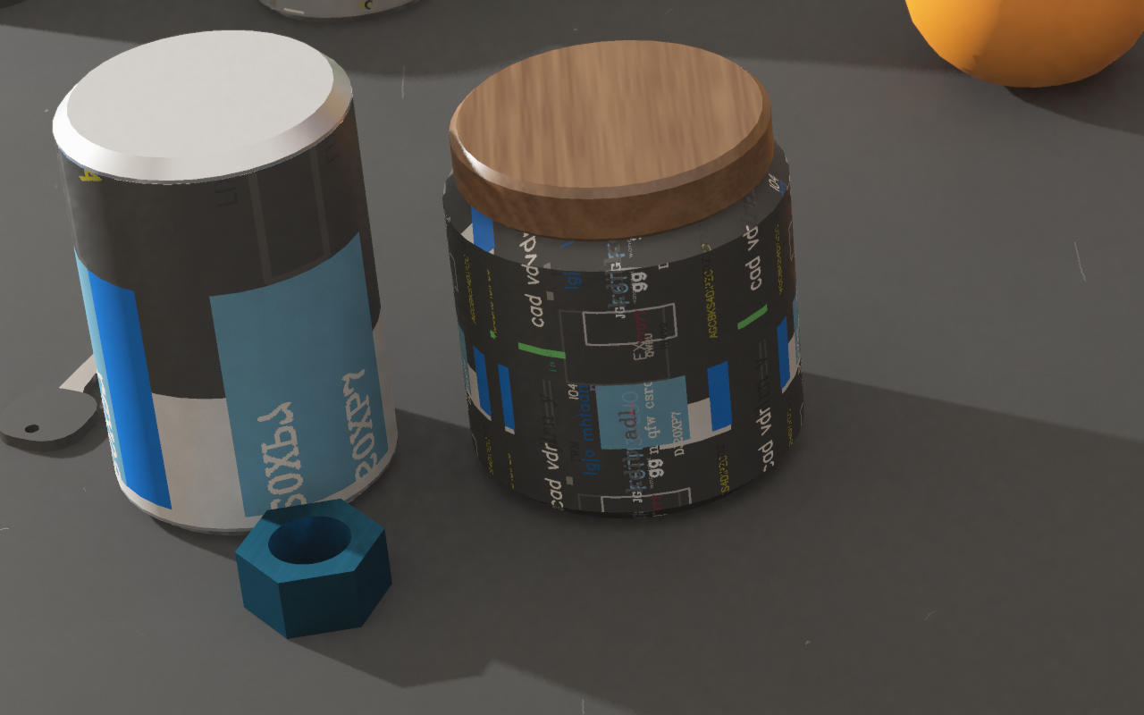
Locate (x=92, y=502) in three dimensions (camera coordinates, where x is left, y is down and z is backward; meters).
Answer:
(0.124, 0.038, -0.946)

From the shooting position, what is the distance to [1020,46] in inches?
41.61

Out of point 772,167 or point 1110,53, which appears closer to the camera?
point 772,167

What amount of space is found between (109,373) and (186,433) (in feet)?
0.086

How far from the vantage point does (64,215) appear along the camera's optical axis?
1077mm

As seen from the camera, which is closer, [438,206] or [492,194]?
[492,194]

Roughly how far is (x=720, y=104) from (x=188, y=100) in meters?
0.131

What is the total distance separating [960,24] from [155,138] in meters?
0.284

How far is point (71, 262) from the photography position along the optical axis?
41.46 inches

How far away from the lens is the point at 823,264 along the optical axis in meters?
1.016

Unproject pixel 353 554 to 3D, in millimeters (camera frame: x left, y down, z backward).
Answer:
(53, 48, -885)

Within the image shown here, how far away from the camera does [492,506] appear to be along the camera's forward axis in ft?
3.046

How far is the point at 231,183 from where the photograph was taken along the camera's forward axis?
2.852ft

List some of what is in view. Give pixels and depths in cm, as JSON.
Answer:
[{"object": "jar", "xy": [624, 278], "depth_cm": 87.4}, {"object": "can", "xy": [228, 276], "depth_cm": 88.2}]

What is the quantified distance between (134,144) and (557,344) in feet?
0.370

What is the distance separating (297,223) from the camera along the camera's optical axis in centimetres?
88.3

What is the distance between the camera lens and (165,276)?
34.76 inches
